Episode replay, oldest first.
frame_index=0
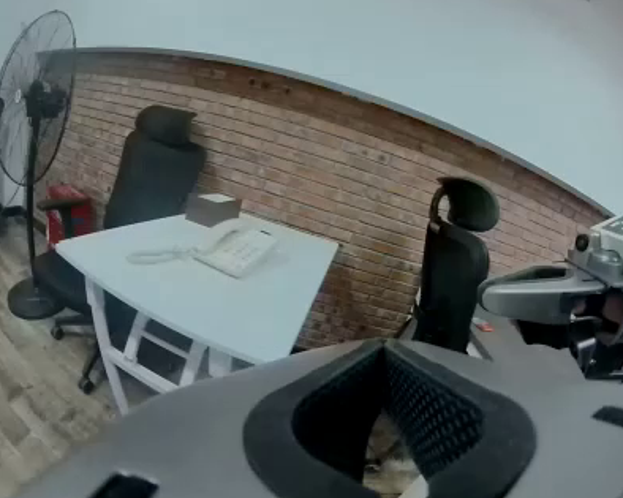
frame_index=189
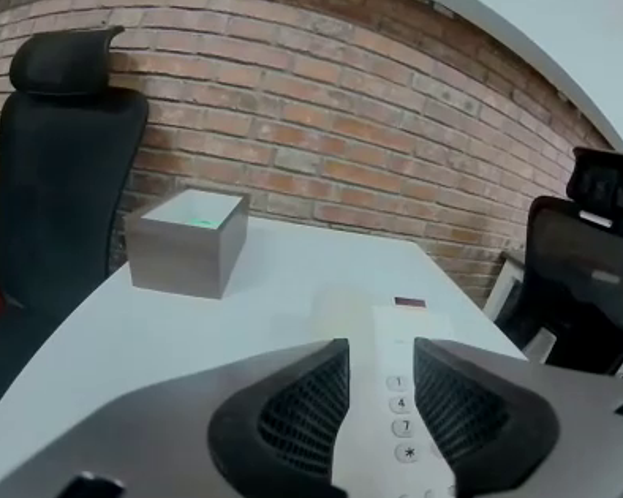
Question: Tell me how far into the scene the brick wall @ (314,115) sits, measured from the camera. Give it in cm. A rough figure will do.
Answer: 55 centimetres

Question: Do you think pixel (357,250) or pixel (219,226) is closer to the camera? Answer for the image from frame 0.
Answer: pixel (219,226)

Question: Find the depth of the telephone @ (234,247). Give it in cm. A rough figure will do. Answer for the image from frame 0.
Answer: 68 centimetres

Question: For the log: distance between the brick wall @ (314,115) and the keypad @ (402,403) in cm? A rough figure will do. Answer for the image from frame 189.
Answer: 60 centimetres

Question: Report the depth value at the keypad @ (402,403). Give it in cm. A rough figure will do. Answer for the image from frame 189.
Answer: 17 centimetres

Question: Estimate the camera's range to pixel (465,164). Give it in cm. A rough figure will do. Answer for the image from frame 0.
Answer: 96 centimetres

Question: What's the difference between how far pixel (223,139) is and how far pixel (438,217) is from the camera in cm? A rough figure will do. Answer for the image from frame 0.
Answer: 45 centimetres

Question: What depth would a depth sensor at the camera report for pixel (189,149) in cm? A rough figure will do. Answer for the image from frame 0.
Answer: 111 centimetres

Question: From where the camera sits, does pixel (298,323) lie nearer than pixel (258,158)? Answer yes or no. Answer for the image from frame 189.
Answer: yes

